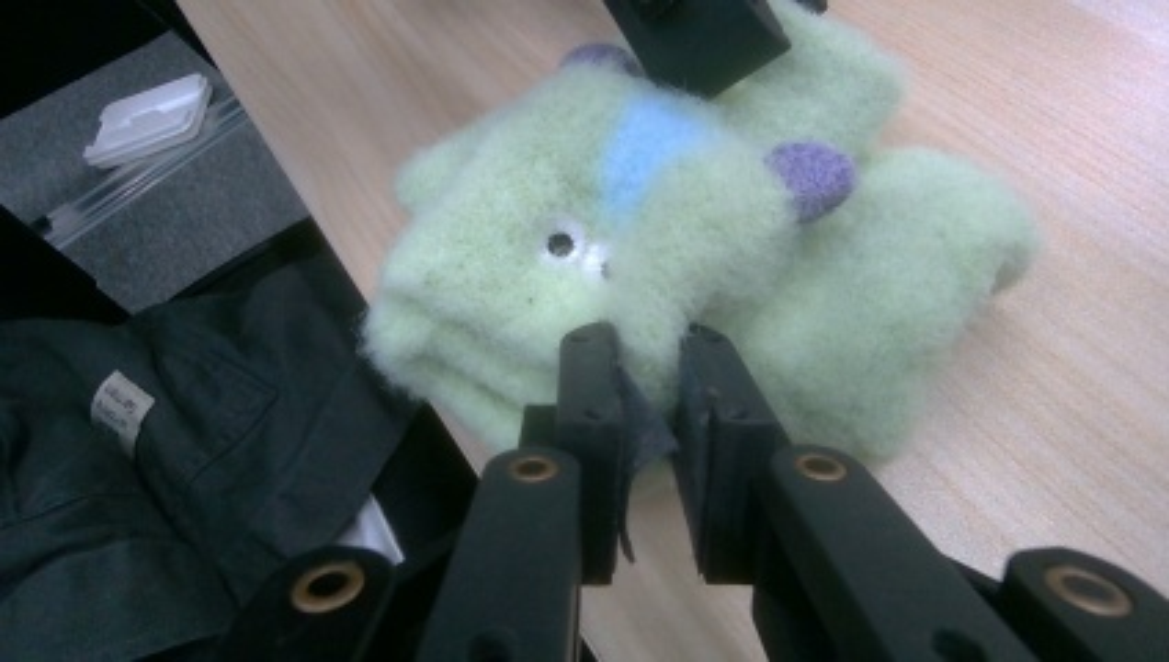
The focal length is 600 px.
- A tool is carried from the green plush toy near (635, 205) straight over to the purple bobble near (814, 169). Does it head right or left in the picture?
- Right.
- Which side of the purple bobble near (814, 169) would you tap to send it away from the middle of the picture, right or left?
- Left.
